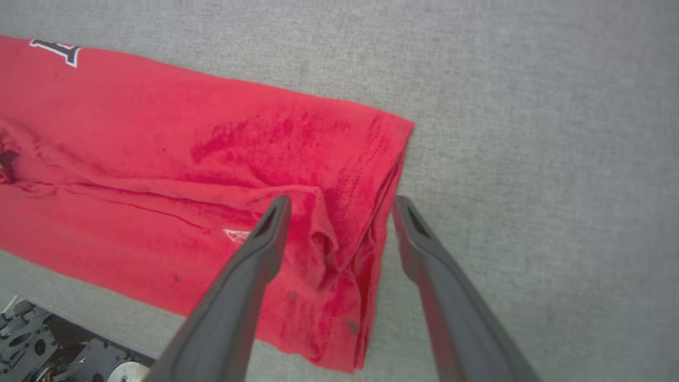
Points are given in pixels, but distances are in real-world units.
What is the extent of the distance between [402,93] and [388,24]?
0.046 m

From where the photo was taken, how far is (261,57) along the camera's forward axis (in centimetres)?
16.2

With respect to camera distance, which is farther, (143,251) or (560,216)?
(143,251)

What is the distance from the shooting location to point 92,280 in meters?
0.159

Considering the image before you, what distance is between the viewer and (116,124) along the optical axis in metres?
0.163

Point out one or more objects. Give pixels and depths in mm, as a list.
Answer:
- puckered hem [391,153]: 139 mm

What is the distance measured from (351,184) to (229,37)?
12.7 cm

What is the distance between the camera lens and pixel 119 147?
0.161m

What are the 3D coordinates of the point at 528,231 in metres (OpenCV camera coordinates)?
(0.098, 0.023, 0.131)

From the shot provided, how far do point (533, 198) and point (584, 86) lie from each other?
0.233 feet

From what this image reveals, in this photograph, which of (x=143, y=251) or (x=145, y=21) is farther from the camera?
(x=145, y=21)

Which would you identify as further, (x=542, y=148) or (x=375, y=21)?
(x=375, y=21)

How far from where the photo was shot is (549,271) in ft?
0.419

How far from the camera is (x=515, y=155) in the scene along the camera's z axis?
0.137 m

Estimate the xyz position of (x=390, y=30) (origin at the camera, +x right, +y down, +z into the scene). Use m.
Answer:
(0.031, -0.094, 0.155)

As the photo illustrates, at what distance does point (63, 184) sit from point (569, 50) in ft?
1.068

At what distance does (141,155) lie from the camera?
6.23 inches

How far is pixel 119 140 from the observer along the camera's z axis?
6.37 inches
